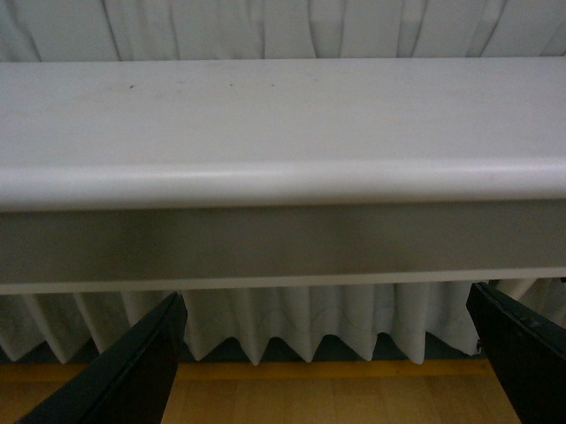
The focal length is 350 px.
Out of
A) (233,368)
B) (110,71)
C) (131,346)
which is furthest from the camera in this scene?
(233,368)

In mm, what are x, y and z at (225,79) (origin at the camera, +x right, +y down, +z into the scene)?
(-77, -184, 469)

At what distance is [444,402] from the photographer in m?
0.81

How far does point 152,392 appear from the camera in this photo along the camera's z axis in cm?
8.1

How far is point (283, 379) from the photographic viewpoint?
0.86 meters

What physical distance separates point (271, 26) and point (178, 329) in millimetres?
490

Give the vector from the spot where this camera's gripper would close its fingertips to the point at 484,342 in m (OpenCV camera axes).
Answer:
(0.045, 0.011, -0.008)

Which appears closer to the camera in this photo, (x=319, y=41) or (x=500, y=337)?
(x=500, y=337)

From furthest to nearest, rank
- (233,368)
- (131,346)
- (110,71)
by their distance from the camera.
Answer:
(233,368) → (110,71) → (131,346)

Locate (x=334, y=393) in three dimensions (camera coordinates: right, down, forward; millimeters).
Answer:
(122, 423, 833)

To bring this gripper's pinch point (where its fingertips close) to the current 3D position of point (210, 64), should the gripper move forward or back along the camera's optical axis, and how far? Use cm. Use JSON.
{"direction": "forward", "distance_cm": 42.1}

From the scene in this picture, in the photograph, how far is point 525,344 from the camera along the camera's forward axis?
0.251ft

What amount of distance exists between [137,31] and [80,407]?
0.54m

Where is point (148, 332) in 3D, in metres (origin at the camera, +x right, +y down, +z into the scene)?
(-0.032, 0.027, 0.082)

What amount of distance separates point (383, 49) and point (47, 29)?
480 mm

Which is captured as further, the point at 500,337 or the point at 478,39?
the point at 478,39

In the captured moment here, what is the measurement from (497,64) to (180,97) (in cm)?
46.4

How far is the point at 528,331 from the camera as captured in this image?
76mm

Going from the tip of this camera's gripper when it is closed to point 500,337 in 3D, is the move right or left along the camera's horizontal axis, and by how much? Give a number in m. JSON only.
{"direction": "right", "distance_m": 0.045}

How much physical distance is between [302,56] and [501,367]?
20.72 inches

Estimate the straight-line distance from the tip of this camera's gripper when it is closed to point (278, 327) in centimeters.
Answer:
82.3

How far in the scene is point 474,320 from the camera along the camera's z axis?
0.10 m

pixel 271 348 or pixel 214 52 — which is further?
pixel 271 348

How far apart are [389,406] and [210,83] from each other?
0.79 metres

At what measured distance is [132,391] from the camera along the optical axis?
0.242ft

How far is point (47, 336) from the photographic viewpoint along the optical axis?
81.1 cm

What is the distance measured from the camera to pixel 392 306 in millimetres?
865
